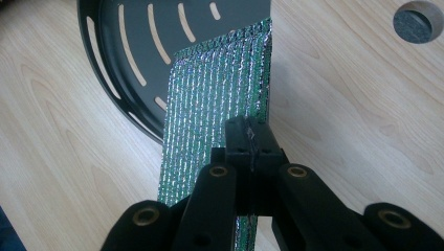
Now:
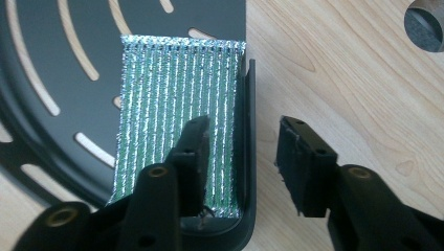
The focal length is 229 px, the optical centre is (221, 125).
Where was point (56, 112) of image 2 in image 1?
[143, 84]
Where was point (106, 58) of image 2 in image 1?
[176, 50]
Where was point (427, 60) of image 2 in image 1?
[411, 49]
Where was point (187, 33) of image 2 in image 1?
[229, 33]
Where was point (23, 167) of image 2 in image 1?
[129, 113]
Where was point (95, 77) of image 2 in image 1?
[168, 62]
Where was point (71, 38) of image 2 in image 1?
[155, 37]
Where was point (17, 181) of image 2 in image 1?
[129, 117]
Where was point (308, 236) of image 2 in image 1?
hidden
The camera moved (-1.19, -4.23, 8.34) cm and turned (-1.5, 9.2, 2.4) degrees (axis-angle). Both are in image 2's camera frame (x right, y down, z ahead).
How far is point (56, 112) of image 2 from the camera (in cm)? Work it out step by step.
Match in image 1: (143, 84)
Lens distortion: small
Without the rotation = (143, 84) rotated by (1.5, -9.2, -2.4) degrees = (97, 79)
Parallax in x = 97 - 56 = 41 px
Pixels from centre = 97 - 221 = -124 px
Depth = (focal length * move right - pixels from centre * move ahead) / parallax = (229 * (-1.19) - (-124) * 8.34) / 41 = (-272.51 - (-1034.16)) / 41 = 761.65 / 41 = 18.6 cm
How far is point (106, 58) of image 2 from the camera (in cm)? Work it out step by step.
Match in image 1: (176, 50)
Lens distortion: small
Without the rotation = (176, 50) rotated by (1.5, -9.2, -2.4) degrees = (132, 42)
Parallax in x = 132 - 106 = 26 px
Pixels from centre = 132 - 221 = -89 px
Depth = (focal length * move right - pixels from centre * move ahead) / parallax = (229 * (-1.19) - (-89) * 8.34) / 26 = (-272.51 - (-742.26)) / 26 = 469.75 / 26 = 18.1 cm
